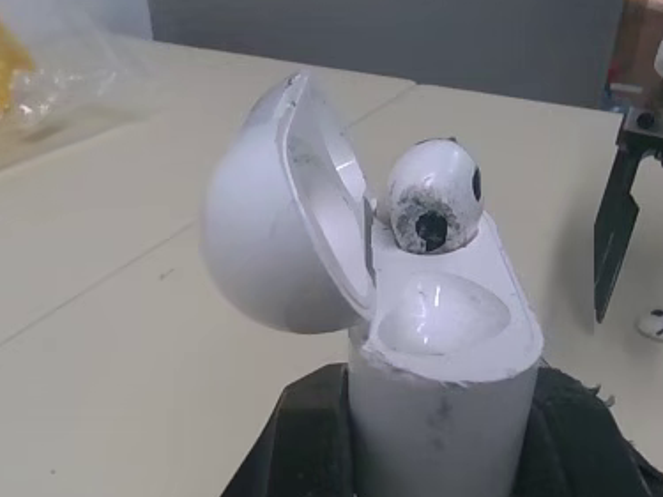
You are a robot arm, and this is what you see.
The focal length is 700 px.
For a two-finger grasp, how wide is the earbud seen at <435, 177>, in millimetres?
11 mm
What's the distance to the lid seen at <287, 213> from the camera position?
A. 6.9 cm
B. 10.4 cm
A.
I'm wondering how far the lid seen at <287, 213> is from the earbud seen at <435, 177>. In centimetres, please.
2.0 cm
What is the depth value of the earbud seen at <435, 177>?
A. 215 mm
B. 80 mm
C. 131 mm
B.
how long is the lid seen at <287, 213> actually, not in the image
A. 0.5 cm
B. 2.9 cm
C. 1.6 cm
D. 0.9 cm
B.
